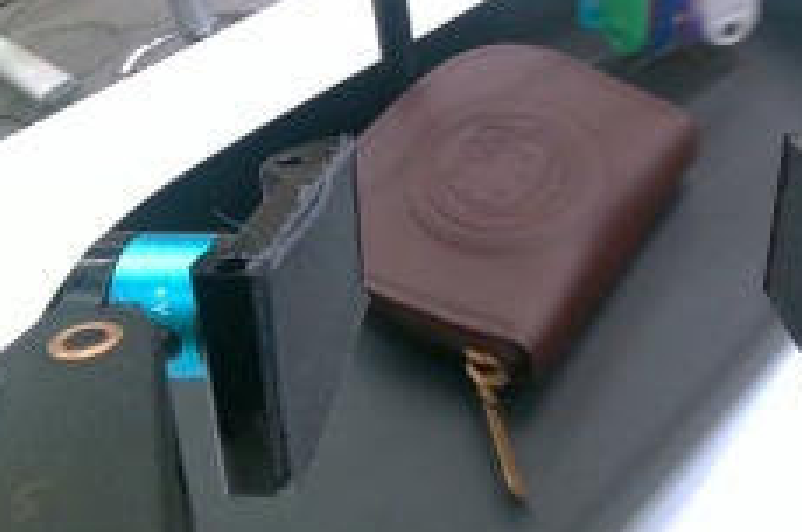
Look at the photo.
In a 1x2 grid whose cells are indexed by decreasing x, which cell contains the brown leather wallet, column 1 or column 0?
column 0

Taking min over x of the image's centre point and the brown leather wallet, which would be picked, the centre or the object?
the centre

